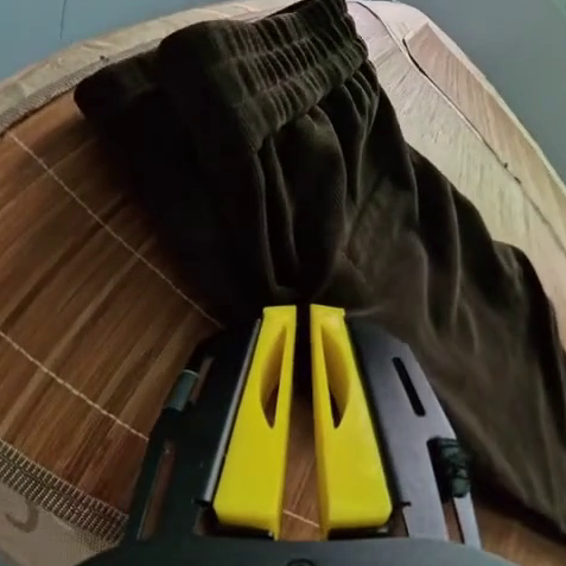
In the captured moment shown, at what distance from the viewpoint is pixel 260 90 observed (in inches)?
5.71

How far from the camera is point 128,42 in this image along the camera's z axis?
195 mm

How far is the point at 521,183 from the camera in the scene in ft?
2.210

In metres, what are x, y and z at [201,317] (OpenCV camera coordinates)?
(-0.043, 0.018, 0.174)

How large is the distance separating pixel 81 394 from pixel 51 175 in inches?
4.22

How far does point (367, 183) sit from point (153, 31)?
208 millimetres

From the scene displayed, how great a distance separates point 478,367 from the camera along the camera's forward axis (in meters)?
0.272

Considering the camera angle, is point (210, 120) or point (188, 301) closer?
point (210, 120)

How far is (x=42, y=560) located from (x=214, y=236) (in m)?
0.173

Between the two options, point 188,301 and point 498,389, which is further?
point 498,389

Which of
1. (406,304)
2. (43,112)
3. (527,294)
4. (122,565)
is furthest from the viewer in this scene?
(527,294)

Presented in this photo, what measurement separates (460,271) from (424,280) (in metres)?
0.074

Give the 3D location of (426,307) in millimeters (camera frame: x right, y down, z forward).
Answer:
(116, 19, 255)

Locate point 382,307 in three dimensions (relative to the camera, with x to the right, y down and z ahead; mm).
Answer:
(66, 16, 214)

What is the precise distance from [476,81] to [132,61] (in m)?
1.315

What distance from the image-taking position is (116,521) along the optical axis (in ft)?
0.376

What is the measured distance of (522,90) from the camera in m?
1.483

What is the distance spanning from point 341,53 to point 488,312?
281mm

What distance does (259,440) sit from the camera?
0.073m

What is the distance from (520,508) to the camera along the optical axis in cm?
23.9

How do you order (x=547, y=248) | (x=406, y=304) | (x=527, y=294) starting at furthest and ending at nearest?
1. (x=547, y=248)
2. (x=527, y=294)
3. (x=406, y=304)

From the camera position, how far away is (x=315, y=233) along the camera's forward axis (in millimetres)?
183

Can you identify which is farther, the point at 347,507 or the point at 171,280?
the point at 171,280
